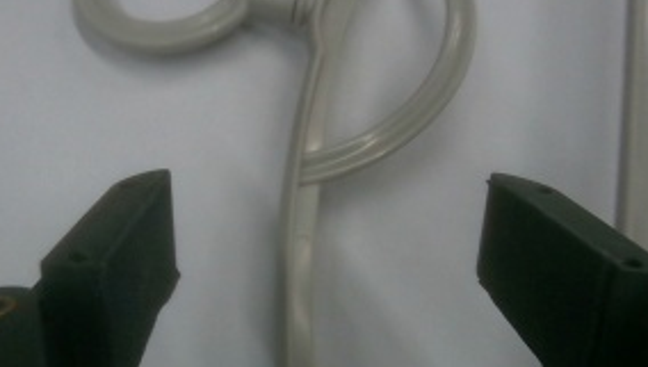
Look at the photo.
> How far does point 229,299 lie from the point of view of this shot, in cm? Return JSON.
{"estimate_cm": 13.2}
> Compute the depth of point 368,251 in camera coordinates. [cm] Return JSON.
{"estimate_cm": 14.4}
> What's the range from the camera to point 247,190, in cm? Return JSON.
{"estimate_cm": 14.5}
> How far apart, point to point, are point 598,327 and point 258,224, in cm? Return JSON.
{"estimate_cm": 9.0}
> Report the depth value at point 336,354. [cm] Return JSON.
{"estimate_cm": 13.2}
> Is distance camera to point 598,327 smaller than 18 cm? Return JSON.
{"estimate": true}
